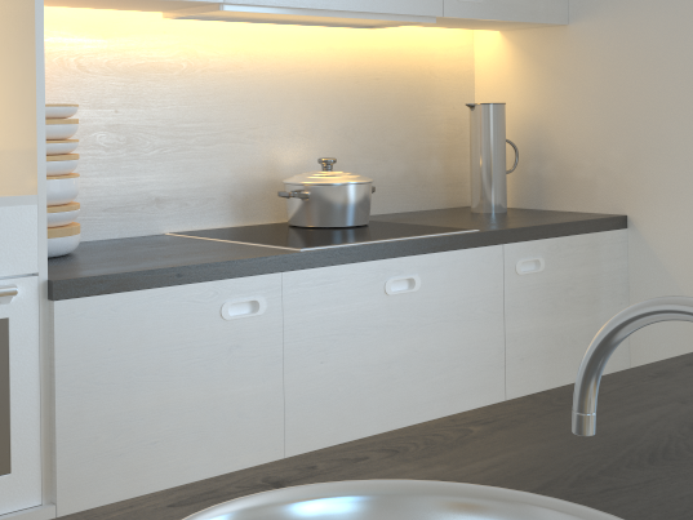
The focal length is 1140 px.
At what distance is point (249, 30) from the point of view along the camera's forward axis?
3282mm

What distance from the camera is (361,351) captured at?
287 centimetres

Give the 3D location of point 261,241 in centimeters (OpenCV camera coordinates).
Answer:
(-21, -5, 289)

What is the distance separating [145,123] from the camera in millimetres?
3059

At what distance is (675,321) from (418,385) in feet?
3.16

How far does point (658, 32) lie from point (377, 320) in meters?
1.33

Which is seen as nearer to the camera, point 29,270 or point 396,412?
point 29,270

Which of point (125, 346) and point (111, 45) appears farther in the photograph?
point (111, 45)

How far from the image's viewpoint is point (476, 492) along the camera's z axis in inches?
39.5

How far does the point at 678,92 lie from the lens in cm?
345

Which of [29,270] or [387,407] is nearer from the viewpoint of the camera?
[29,270]

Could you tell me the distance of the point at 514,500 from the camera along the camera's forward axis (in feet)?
3.25

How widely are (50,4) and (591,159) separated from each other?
6.00ft

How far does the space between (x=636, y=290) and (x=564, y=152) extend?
49 cm

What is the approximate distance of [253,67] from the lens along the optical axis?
330 cm

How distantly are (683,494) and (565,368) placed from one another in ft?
8.11

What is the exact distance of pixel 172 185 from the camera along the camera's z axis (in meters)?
3.14

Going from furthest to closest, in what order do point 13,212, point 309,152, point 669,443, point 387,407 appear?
point 309,152
point 387,407
point 13,212
point 669,443

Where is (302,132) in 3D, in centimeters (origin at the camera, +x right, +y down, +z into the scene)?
(-13, -39, 346)

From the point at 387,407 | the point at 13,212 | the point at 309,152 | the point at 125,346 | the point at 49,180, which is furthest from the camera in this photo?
the point at 309,152

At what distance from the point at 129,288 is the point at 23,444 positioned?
372 millimetres

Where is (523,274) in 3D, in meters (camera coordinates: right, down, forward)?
(0.49, 0.03, 3.28)

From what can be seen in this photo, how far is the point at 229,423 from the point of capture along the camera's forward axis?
259 cm
